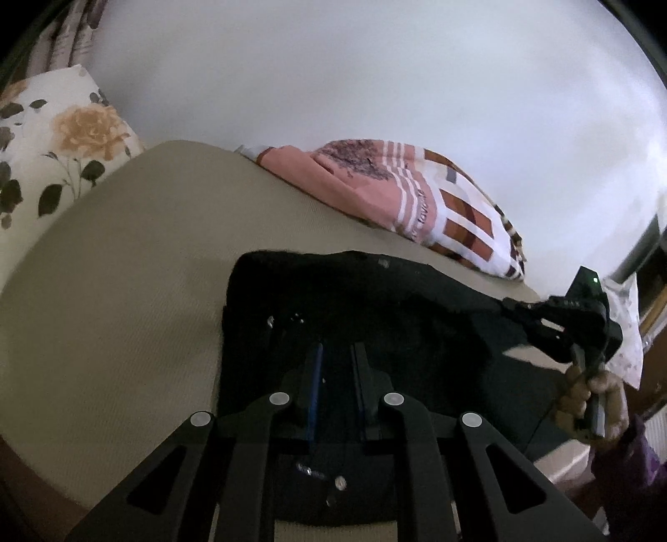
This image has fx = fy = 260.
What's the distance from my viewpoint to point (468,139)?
49.9 cm.
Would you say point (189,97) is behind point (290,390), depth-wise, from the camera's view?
Yes.
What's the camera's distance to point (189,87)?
41.0 cm.
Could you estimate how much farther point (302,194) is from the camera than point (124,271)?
23.4 cm.
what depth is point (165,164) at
33.9 cm.
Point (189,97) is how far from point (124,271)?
51.2 cm.
